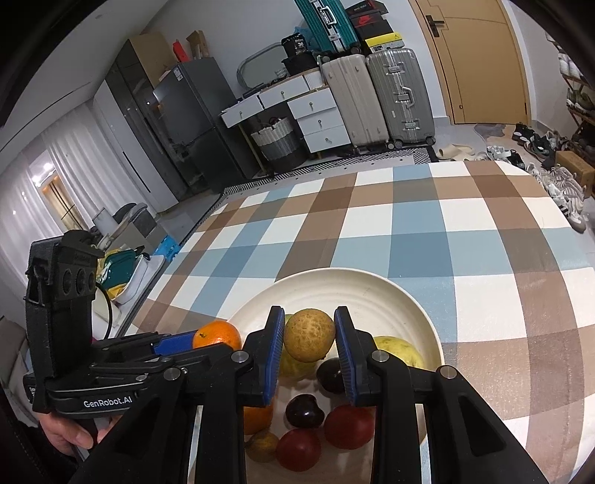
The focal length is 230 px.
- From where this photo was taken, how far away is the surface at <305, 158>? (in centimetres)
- approximately 199.9 cm
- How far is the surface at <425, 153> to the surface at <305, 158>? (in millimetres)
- approximately 1096 mm
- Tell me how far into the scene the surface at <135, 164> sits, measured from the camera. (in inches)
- approximately 102.2 in
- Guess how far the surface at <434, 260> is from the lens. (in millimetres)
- approximately 203 mm
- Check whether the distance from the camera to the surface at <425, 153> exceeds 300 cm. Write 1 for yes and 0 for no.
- 0
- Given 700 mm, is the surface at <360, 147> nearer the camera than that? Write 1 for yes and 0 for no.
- 0
